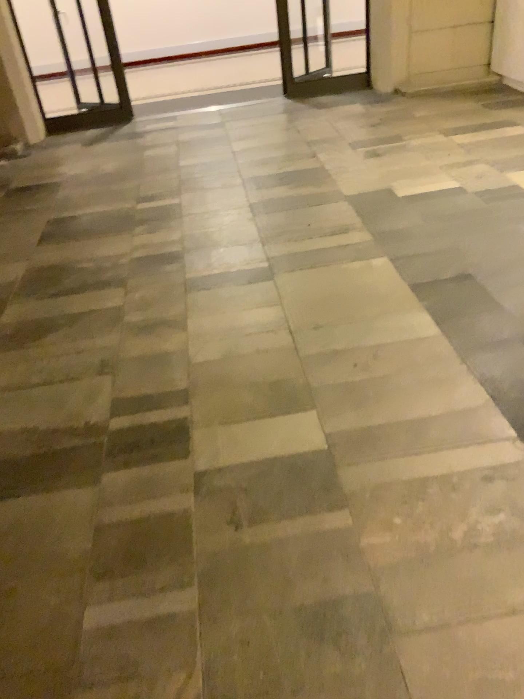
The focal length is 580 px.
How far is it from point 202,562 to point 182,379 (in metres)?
0.86

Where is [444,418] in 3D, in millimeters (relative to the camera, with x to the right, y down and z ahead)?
(625, 257, 1982)

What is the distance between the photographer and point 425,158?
163 inches

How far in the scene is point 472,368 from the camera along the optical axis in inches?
85.7

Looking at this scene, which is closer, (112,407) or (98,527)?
(98,527)

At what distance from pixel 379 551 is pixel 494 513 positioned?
0.35 metres

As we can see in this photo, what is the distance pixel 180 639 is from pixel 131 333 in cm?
149

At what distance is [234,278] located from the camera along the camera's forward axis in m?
2.97

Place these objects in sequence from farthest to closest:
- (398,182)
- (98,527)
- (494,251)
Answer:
(398,182) > (494,251) > (98,527)

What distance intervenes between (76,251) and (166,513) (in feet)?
7.09

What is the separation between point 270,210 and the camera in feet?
12.0

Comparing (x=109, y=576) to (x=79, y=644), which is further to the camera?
(x=109, y=576)

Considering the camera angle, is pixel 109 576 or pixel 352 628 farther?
pixel 109 576

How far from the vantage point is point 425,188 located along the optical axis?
369 cm

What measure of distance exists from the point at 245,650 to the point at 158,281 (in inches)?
79.1

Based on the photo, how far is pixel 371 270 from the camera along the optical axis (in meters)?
2.90

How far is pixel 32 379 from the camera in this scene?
2439 mm

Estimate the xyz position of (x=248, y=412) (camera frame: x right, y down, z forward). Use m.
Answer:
(-0.04, 0.25, 2.11)

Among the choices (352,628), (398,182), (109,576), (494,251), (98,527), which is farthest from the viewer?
(398,182)

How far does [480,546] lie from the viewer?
156cm

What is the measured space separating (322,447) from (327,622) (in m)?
0.60

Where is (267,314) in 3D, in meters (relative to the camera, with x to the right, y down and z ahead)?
(0.03, -0.13, 2.66)

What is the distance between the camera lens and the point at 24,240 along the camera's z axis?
146 inches
